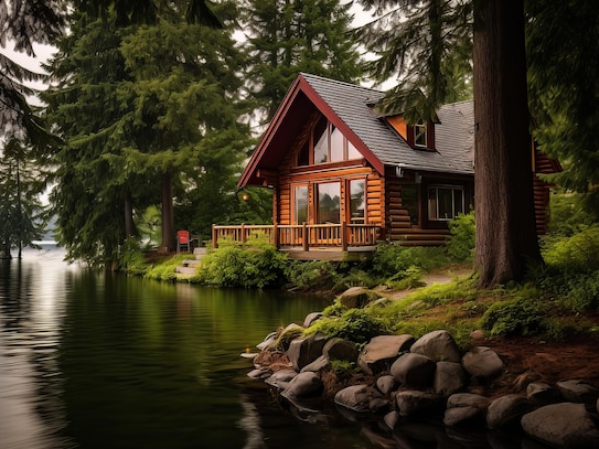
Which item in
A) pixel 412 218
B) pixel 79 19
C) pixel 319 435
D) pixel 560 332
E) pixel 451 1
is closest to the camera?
pixel 319 435

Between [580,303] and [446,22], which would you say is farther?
[446,22]

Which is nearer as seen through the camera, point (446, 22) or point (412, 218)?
point (446, 22)

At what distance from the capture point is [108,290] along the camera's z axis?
74.8ft

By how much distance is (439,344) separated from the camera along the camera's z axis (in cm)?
755

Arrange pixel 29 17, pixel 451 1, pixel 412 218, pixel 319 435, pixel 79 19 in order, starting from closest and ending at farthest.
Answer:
1. pixel 319 435
2. pixel 29 17
3. pixel 451 1
4. pixel 412 218
5. pixel 79 19

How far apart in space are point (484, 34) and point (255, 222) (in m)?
23.0

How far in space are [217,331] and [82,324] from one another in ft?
11.7

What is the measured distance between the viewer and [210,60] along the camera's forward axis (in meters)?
32.4

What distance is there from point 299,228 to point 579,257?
13.8 m

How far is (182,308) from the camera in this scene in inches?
663

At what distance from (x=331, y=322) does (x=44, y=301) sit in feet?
43.2

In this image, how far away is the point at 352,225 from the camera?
2133cm

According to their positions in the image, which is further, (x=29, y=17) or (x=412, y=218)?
(x=412, y=218)

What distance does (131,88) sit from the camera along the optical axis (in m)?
31.4

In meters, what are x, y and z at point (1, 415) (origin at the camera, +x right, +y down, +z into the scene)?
(-3.50, 2.24, 6.93)

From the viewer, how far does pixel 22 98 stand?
8.95 m

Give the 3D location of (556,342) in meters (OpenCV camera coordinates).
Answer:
(3.23, 1.48, 7.53)

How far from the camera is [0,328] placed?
525 inches

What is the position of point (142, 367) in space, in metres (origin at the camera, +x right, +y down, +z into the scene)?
(-2.46, 2.26, 9.31)

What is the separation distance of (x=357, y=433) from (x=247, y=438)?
1.18 metres

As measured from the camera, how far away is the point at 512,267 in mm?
9912

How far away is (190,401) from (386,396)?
2.47 m
